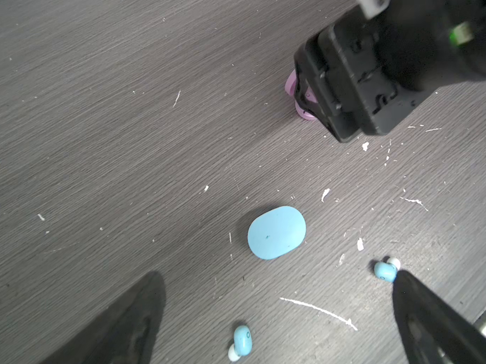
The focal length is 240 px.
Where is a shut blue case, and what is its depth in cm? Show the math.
Position in the image: (276, 232)
Endpoints: (249, 245), (304, 220)
Size in pixels = sqrt((304 - 249)^2 + (245 - 220)^2) = 60 px
Real size: about 5.8 cm
Depth = focal length * real size / size in pixels = 240 * 5.8 / 60 = 23.2 cm
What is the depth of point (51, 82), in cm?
30.7
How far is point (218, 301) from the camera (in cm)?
23.3
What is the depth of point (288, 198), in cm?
26.5
